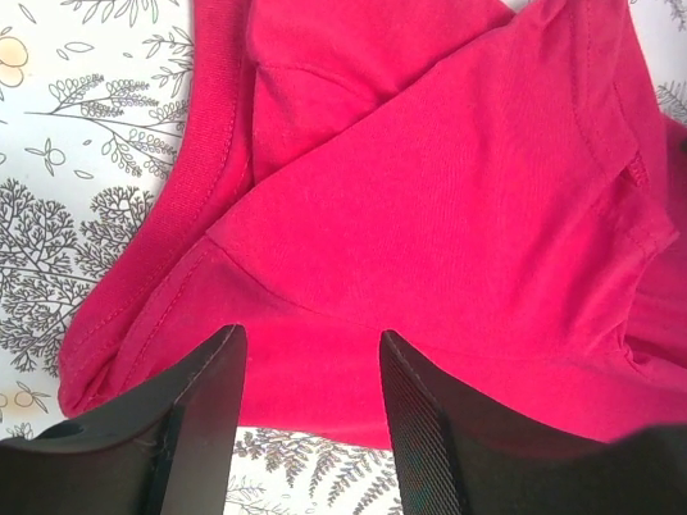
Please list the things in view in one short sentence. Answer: The photograph shows a red fabric garment, a white surface printed with plants, and two black gripper fingers.
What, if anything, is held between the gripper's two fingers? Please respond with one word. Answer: Nothing
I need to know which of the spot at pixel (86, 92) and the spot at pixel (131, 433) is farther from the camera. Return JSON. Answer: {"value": "spot at pixel (86, 92)"}
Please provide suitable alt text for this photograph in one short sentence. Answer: An open black gripper is positioned over a crumpled red garment on a white, plant-patterned surface.
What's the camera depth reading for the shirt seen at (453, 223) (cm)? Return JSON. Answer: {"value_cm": 22.1}
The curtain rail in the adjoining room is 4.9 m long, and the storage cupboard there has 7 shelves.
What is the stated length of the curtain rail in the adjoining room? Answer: 4.9 m
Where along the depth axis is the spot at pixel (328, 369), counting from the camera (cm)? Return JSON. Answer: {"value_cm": 22.0}
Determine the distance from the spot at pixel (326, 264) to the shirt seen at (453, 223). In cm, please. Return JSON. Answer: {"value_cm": 6.1}
